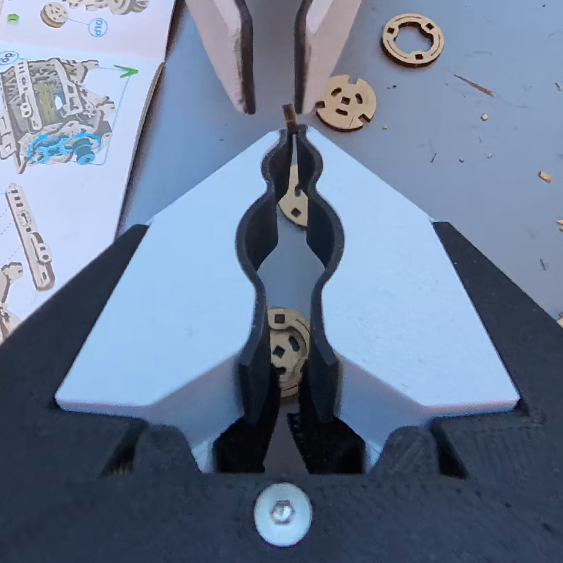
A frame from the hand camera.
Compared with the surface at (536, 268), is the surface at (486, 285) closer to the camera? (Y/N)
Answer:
Y
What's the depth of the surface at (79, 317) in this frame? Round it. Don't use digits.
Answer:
Eight centimetres
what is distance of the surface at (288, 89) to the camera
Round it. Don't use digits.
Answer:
Eighteen centimetres
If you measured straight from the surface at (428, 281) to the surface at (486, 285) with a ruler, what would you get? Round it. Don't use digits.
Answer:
One centimetre
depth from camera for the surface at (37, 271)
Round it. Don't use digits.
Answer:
Seventeen centimetres
